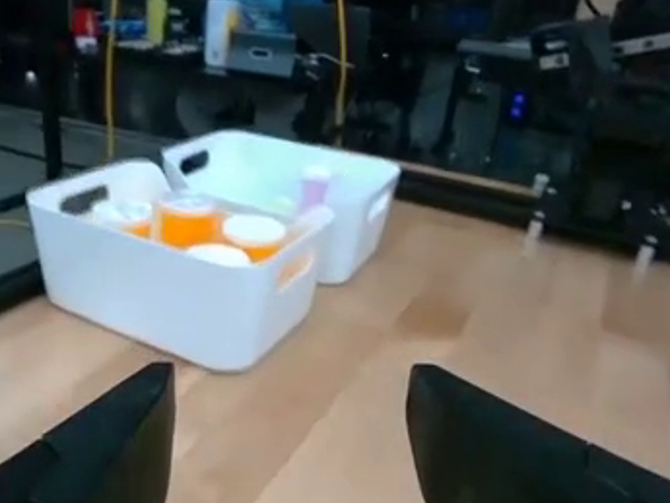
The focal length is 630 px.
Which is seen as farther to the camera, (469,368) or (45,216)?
(469,368)

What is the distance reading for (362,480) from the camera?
0.334 metres

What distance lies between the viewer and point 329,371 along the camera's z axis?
42.7 cm

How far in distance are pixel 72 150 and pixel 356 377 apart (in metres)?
3.511

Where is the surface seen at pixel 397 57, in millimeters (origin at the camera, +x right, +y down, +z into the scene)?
(269, -886, 3026)

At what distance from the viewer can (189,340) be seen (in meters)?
0.402

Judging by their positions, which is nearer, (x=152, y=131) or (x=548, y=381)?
(x=548, y=381)

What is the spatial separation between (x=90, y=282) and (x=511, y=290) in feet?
1.219

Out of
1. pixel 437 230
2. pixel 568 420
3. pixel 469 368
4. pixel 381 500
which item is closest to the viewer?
pixel 381 500

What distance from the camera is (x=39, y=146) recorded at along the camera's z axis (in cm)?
374.6

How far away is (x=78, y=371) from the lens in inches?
14.97

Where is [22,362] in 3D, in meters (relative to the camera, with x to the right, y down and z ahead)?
(-0.202, 0.071, 0.379)

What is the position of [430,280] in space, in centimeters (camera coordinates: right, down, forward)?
(8.3, 2.7, 59.0)

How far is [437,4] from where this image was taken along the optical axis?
9.647 feet

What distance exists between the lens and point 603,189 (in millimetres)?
715

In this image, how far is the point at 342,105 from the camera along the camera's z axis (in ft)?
7.938

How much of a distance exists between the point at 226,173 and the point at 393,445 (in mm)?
393

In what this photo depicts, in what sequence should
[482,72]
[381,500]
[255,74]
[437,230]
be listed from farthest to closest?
1. [255,74]
2. [482,72]
3. [437,230]
4. [381,500]

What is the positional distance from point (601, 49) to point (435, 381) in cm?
50.5

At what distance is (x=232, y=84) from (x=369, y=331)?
192.2cm

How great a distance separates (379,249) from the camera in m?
0.644

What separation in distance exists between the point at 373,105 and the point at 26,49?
153.9 centimetres

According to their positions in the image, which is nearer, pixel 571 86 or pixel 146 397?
pixel 146 397
